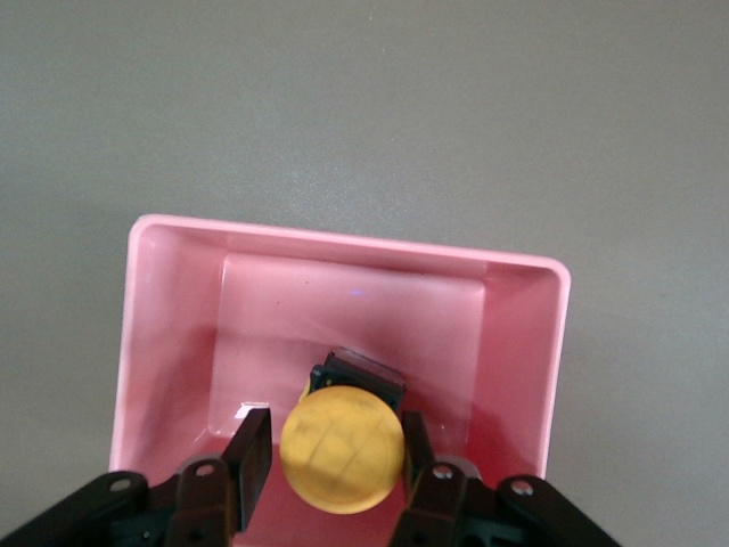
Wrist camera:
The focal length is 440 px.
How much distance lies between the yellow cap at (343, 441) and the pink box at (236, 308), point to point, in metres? The distance from the yellow cap at (343, 441) to the pink box at (236, 308) is 0.103 metres.
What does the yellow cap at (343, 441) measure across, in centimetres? The real-world width of the yellow cap at (343, 441) is close to 3.7 centimetres.
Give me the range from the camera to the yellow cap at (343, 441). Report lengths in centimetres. From the lens, the yellow cap at (343, 441) is about 13.0 centimetres away.
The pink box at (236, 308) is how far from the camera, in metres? Along the camera's viewing axis, the pink box at (236, 308) is 0.210 metres out.
